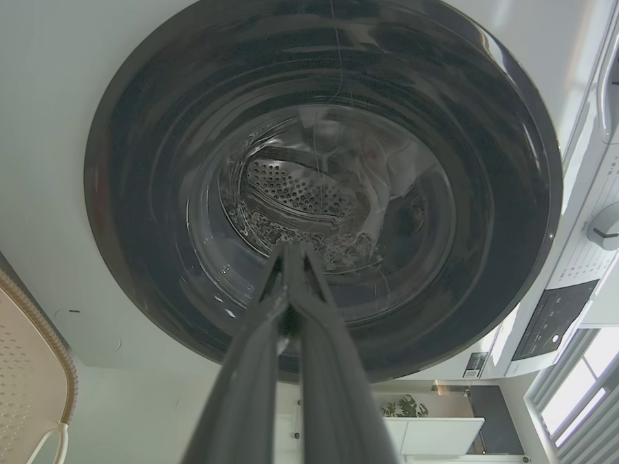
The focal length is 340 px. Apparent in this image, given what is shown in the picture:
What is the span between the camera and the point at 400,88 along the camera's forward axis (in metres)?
0.297

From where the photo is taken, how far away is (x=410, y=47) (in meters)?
0.277

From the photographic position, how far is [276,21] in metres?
0.265

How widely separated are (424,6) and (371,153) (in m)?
0.132

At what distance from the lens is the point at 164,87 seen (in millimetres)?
290

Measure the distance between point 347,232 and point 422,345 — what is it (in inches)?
7.10

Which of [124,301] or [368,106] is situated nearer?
[368,106]

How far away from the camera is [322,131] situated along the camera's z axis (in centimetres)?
34.4

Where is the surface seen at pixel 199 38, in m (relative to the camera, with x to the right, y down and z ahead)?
(-0.089, -0.159, 0.271)

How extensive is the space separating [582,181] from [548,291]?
0.166 meters

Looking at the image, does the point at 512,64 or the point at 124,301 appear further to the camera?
the point at 124,301

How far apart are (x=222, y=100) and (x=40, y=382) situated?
42.3 centimetres

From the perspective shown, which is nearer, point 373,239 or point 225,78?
point 225,78

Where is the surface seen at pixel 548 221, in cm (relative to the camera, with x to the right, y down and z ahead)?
(23.1, -1.0, 33.7)

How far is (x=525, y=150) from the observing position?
0.312m

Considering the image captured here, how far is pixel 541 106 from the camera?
299 mm

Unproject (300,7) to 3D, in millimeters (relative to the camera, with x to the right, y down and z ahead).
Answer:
(-7, -175, 263)

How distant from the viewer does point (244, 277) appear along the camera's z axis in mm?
461

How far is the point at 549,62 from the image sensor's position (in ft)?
0.969

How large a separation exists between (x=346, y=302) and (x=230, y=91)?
1.013ft

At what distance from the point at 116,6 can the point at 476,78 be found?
30.9cm
